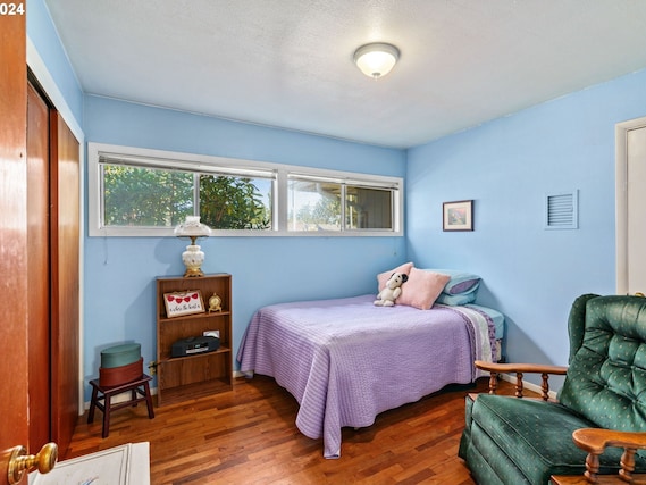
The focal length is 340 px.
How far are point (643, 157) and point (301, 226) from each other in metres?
2.94

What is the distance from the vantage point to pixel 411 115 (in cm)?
319

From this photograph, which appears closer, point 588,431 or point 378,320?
point 588,431

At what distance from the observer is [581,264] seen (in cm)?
260

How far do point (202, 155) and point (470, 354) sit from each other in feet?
9.99

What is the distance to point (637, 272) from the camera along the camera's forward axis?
2262mm

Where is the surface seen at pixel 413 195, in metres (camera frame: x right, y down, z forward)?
(1.19, -0.61, 4.32)

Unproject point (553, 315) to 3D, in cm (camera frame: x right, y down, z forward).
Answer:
(198, 62, 280)

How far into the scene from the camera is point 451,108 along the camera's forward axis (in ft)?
9.89

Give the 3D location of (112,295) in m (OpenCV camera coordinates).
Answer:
(-1.75, 0.45, 2.88)

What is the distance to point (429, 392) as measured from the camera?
266 cm

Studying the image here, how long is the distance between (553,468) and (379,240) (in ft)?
10.1

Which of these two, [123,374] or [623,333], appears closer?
[623,333]

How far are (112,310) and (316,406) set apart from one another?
191 cm

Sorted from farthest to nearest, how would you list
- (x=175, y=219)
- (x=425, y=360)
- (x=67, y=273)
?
(x=175, y=219) → (x=425, y=360) → (x=67, y=273)

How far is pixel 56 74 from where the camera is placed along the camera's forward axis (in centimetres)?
200

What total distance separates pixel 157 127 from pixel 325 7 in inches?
78.8

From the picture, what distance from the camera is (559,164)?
275 centimetres

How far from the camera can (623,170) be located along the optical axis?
2.33 metres

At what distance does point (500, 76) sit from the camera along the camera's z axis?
2.40m

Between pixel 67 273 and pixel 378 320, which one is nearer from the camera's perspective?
pixel 67 273

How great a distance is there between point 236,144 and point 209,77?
36.2 inches

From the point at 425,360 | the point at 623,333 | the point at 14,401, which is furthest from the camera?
the point at 425,360
